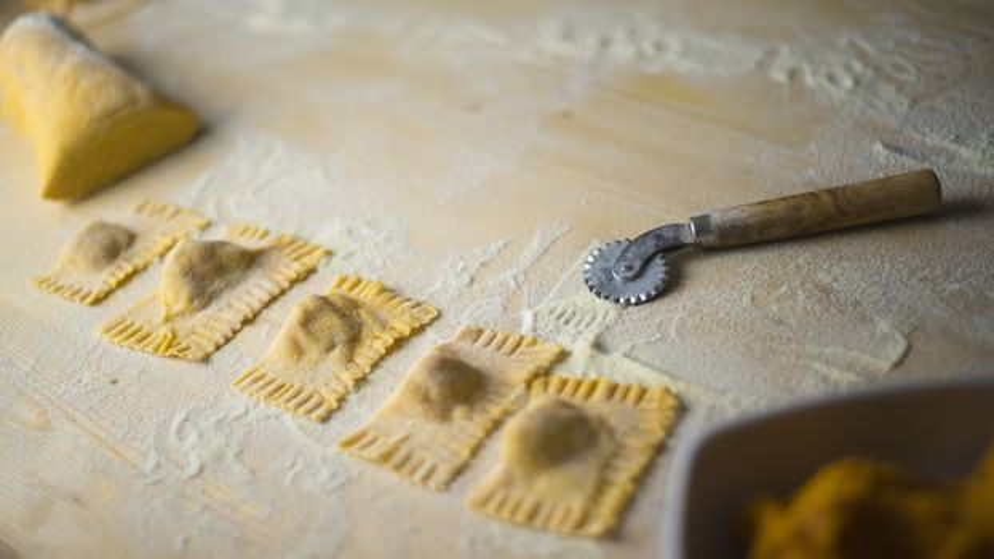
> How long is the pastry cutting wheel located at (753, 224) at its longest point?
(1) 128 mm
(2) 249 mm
1
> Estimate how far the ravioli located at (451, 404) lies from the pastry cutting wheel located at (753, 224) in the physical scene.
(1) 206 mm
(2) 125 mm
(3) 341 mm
2
